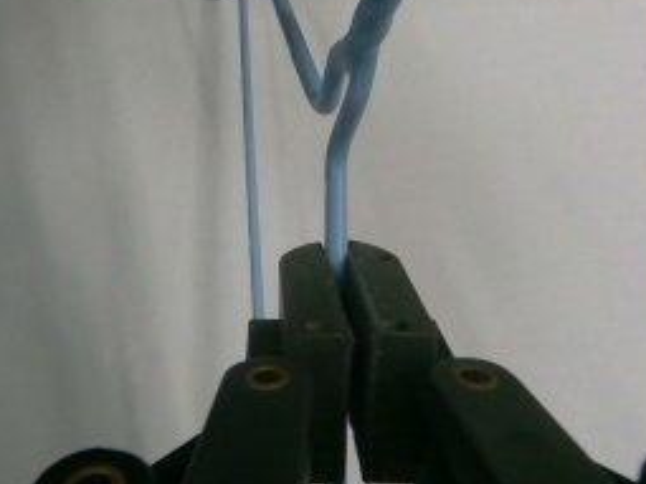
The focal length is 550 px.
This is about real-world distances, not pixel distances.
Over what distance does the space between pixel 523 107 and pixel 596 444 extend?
0.590 feet

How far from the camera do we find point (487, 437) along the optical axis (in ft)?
0.20

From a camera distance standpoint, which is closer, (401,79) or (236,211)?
(236,211)

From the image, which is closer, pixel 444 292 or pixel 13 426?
pixel 13 426

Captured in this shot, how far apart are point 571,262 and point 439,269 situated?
0.238 ft

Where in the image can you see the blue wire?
[335,178]

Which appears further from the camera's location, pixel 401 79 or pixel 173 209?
pixel 401 79

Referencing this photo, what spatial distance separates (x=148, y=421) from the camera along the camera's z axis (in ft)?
0.70

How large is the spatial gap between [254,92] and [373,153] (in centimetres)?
6.8

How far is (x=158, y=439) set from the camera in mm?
211

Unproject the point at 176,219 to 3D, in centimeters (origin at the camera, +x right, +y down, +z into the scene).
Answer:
(-6.7, -1.0, 24.7)

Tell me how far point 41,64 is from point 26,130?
0.121 ft

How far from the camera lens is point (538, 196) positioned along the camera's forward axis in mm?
299

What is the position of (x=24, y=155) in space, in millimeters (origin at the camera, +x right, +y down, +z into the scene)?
(-135, -39, 241)

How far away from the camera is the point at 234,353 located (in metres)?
0.23

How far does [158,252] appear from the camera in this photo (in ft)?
0.79

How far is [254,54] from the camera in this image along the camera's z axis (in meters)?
0.29

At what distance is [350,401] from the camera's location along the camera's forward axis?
85 millimetres
